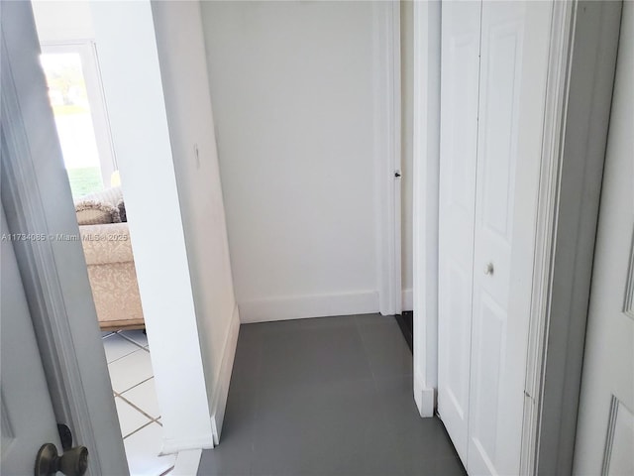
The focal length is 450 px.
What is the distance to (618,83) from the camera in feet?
2.68

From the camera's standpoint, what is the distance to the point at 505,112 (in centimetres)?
119

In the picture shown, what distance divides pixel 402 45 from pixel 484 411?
2.03 metres

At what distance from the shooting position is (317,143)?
9.13ft

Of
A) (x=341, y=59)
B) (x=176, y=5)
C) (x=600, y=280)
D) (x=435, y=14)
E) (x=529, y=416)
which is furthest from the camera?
(x=341, y=59)

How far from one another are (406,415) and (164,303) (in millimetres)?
1167

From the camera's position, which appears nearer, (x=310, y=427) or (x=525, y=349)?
(x=525, y=349)

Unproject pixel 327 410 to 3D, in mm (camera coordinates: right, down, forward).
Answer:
(49, 803, 2109)

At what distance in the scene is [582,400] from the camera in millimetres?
996

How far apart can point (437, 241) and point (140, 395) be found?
1.67 meters

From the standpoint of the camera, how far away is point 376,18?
2566 millimetres

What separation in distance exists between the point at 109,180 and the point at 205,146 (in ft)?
11.3

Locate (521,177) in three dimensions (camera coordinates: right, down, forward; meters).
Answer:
(0.46, -0.14, 1.01)

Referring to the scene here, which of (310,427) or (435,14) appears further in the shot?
(310,427)

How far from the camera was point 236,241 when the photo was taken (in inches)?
114

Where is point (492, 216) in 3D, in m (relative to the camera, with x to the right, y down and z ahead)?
(0.51, -0.06, 1.32)

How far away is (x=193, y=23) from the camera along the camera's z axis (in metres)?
2.26

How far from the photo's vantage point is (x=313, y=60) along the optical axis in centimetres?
266

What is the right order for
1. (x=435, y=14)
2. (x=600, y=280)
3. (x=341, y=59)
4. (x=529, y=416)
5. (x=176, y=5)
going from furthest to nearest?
1. (x=341, y=59)
2. (x=176, y=5)
3. (x=435, y=14)
4. (x=529, y=416)
5. (x=600, y=280)

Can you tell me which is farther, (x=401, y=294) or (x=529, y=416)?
(x=401, y=294)

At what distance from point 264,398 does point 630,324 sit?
1.74m

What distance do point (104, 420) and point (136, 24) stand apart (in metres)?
1.27

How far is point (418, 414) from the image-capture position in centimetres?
204
